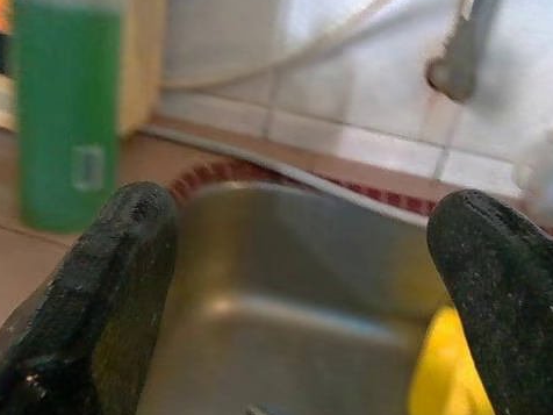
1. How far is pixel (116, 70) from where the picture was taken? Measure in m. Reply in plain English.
Looking through the camera, pixel (116, 70) is about 0.267 m away.
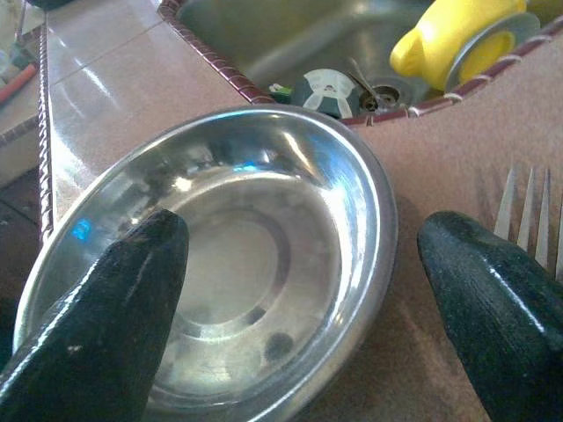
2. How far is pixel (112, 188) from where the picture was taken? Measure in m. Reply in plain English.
Looking through the camera, pixel (112, 188) is about 0.172 m away.
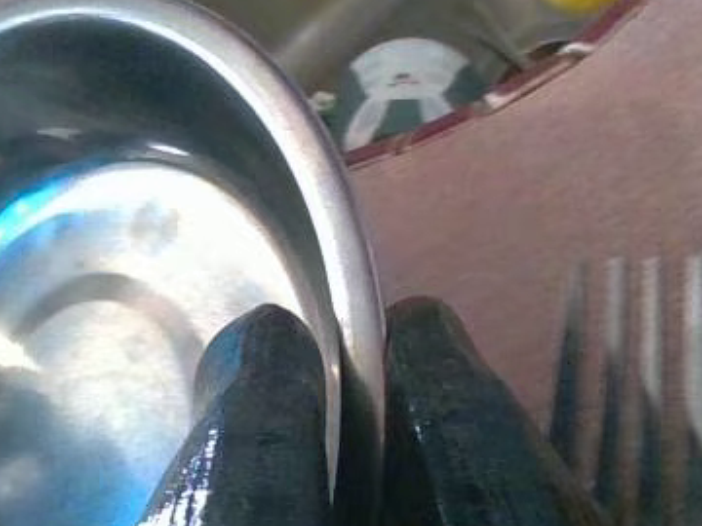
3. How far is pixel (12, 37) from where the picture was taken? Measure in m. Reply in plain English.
Looking through the camera, pixel (12, 37) is about 0.132 m away.
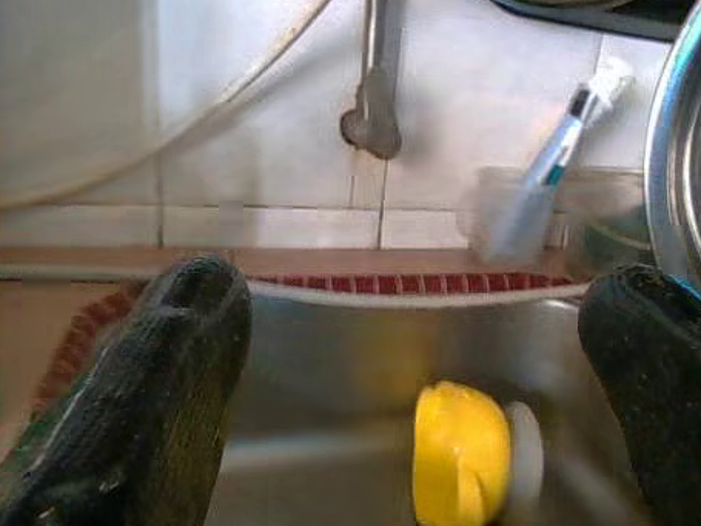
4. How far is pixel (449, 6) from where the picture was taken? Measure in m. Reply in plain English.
Looking through the camera, pixel (449, 6) is about 0.497 m away.
